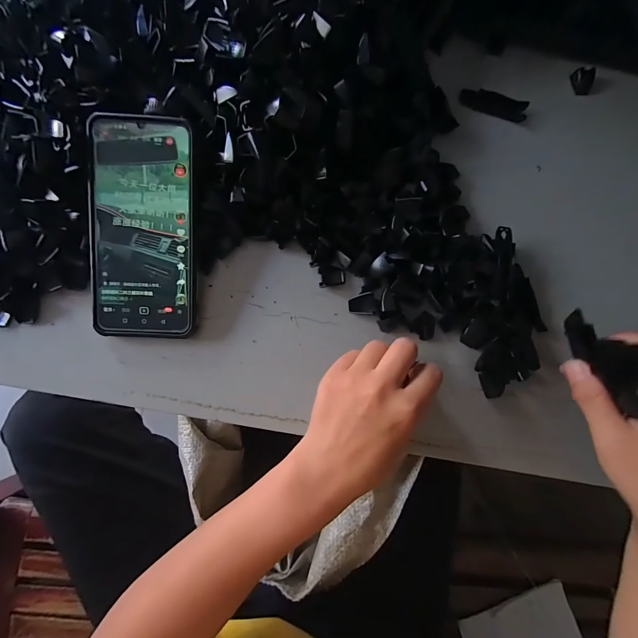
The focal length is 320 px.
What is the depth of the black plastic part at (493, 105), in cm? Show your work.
Edge pixels: (458, 95), (526, 114)
Actual size across the view ≈ 6.9 cm
Apparent size = √((526 − 458)² + (114 − 95)²) = 71 px
Depth = focal length × actual size / apparent size = 320 × 6.9 / 71 = 31.1 cm
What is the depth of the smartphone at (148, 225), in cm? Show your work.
Edge pixels: (140, 115), (144, 337)
Actual size across the view ≈ 17.5 cm
Apparent size = √((144 − 140)² + (337 − 115)²) = 222 px
Depth = focal length × actual size / apparent size = 320 × 17.5 / 222 = 25.2 cm
